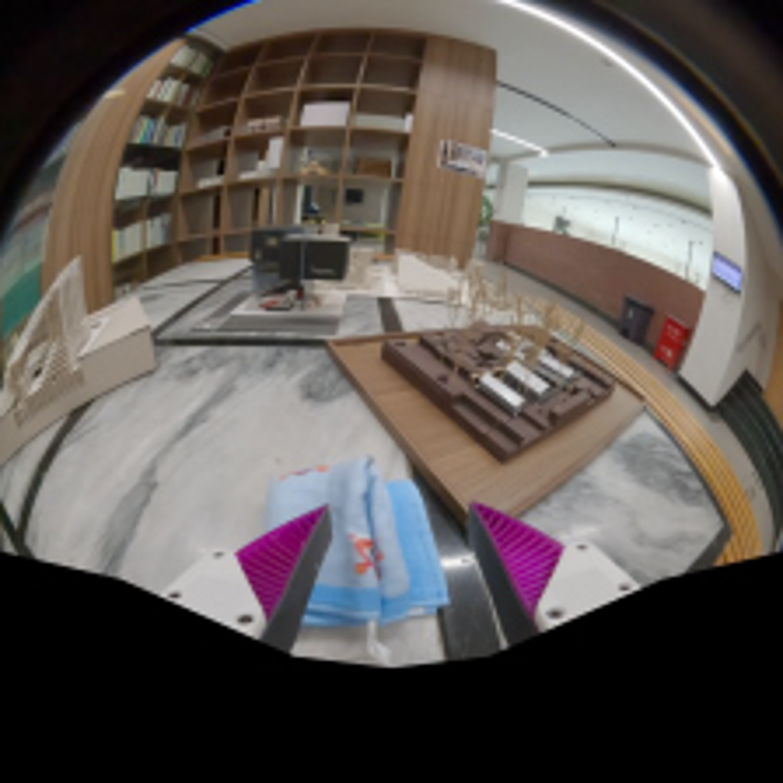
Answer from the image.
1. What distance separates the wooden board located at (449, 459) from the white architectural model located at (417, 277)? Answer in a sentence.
The 3D distance between the wooden board located at (449, 459) and the white architectural model located at (417, 277) comes to 85.2 centimetres.
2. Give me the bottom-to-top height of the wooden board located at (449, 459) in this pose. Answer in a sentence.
As it sits, the wooden board located at (449, 459) is 1.9 centimetres tall.
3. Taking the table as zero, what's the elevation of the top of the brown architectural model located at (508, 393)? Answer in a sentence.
The top of the brown architectural model located at (508, 393) is 4.9 centimetres above the table.
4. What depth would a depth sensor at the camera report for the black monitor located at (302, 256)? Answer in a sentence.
The black monitor located at (302, 256) has a depth from the camera of 60.9 centimetres.
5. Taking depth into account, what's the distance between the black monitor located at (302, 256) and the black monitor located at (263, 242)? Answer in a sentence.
Measured point to point, the black monitor located at (302, 256) and the black monitor located at (263, 242) are 21.1 centimetres apart.
